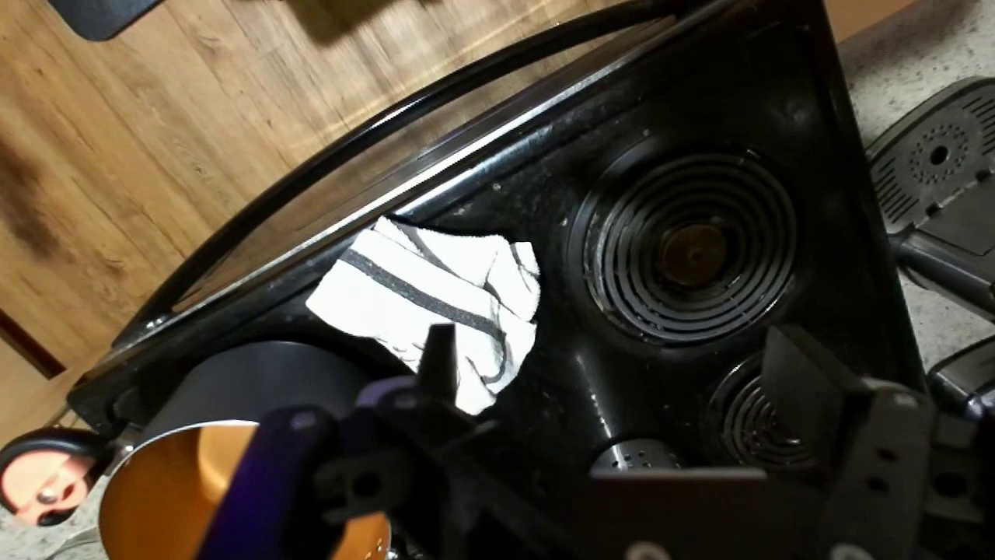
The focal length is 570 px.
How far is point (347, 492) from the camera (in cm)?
11.3
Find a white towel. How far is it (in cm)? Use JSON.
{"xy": [416, 278], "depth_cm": 45.9}
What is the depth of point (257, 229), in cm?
59.7
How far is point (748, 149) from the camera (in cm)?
49.5
